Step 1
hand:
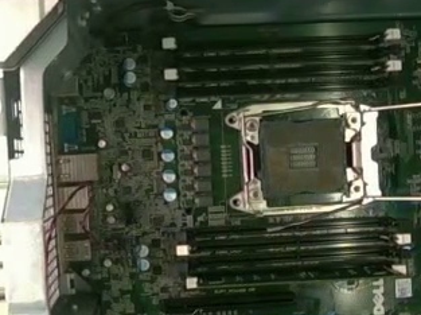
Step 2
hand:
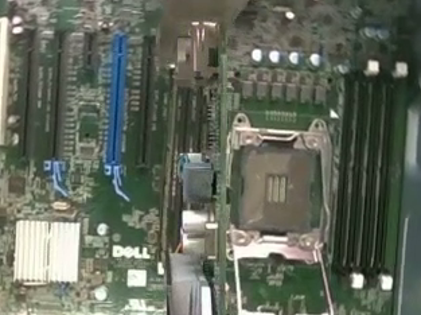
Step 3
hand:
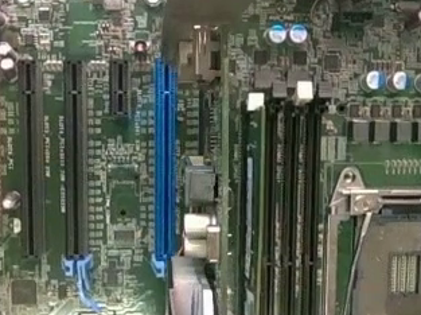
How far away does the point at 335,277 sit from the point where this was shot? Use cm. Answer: The depth is 25.8 cm.
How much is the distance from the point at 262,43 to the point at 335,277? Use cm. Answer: About 11.7 cm, straight-line.
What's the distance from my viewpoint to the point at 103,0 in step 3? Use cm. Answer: About 24.1 cm from the camera.
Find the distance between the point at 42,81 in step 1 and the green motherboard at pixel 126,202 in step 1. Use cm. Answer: Approximately 14.9 cm.
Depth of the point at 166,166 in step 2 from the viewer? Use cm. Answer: It's about 37.1 cm away.
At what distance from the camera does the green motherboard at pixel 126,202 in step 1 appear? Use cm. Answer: Somewhere near 35.3 cm.
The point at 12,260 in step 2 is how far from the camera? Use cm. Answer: 35.8 cm from the camera.
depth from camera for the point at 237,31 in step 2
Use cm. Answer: It's about 38.0 cm away.
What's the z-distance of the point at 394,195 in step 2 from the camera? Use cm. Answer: That's 39.1 cm.
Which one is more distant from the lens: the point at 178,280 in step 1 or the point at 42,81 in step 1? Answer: The point at 178,280 in step 1 is the more distant one.
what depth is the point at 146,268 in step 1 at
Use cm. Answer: The depth is 34.8 cm.
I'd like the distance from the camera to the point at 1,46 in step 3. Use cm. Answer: 22.6 cm or so.
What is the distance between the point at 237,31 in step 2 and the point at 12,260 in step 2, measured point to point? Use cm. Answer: That's roughly 22.6 cm.
